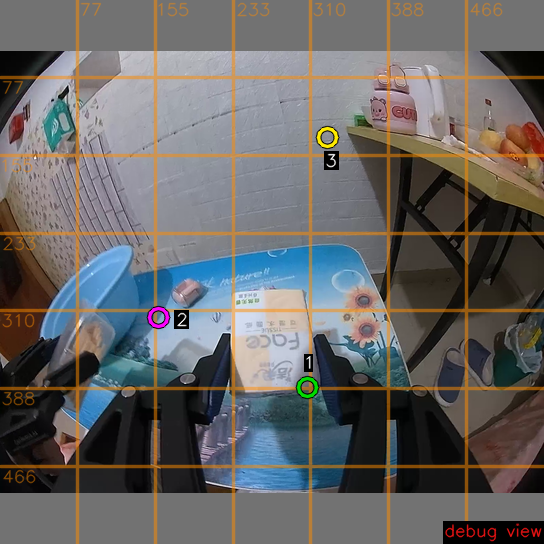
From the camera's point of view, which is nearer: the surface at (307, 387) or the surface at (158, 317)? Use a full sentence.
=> Comparing the surface at (307, 387) with the surface at (158, 317), the nearer to the camera is the surface at (307, 387).
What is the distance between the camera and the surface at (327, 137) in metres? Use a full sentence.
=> The surface at (327, 137) has a depth from the camera of 0.538 meters.
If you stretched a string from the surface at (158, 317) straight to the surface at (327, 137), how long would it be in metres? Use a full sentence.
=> distance from the surface at (158, 317) to the surface at (327, 137) is roughly 0.691 meters
